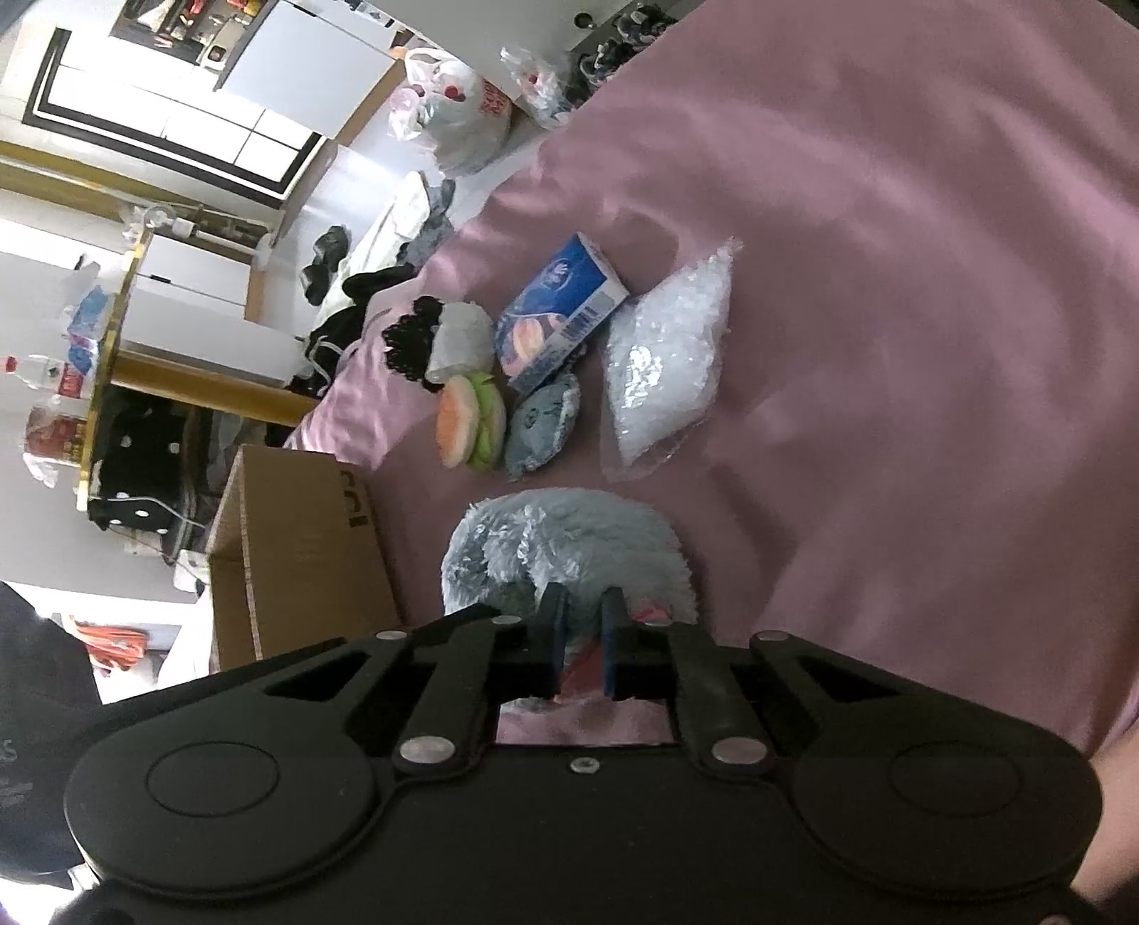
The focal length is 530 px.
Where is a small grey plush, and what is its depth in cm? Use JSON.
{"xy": [545, 424], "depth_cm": 22.2}
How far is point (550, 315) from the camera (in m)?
0.227
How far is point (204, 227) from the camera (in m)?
2.019
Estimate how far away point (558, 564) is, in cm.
14.2
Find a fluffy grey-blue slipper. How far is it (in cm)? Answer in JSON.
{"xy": [570, 548], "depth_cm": 14.4}
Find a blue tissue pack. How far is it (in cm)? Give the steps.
Position in the image: (556, 321)
Edges: (501, 366), (606, 261)
Size in pixels = √((606 − 501)² + (366 − 261)²) = 148 px
Real size ≈ 6.8 cm
Depth = focal length × real size / size in pixels = 530 × 6.8 / 148 = 24.4 cm
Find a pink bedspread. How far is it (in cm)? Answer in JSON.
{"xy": [890, 356], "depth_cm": 15.0}
